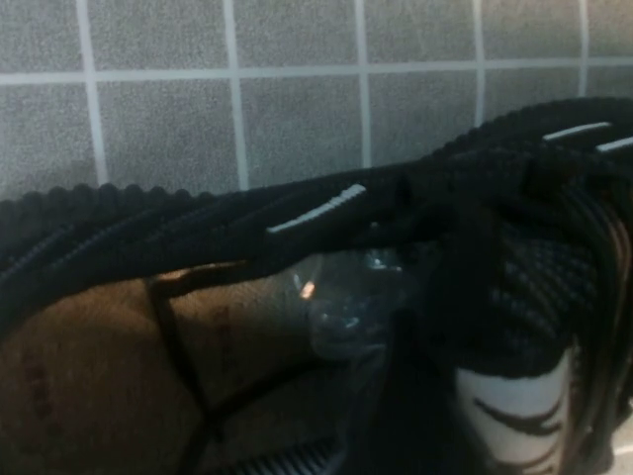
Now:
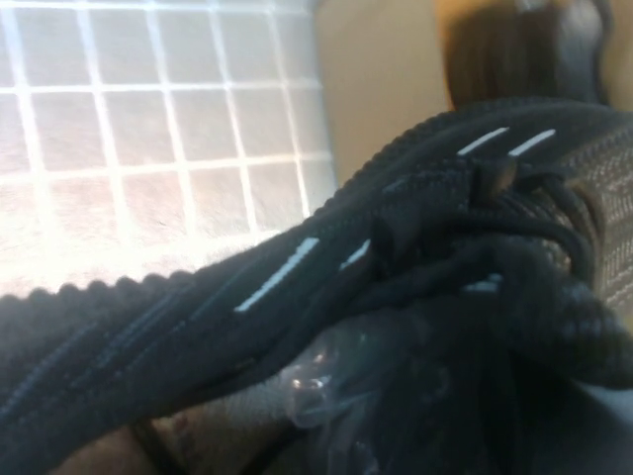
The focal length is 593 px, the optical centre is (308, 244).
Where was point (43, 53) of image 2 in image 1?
out of view
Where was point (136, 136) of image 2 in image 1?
out of view
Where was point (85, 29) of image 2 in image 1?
out of view
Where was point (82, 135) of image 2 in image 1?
out of view
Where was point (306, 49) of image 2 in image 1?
out of view
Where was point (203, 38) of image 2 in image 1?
out of view
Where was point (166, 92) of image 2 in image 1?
out of view
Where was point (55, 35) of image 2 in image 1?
out of view
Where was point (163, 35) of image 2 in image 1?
out of view
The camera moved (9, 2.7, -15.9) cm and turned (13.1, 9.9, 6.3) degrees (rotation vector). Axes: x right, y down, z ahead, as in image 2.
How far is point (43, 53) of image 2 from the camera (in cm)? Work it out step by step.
In image 1: out of view, so can't triangulate
Estimated depth ≈ 33.5 cm
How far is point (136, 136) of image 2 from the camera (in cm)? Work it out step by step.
In image 1: out of view, so can't triangulate
Estimated depth ≈ 35.2 cm
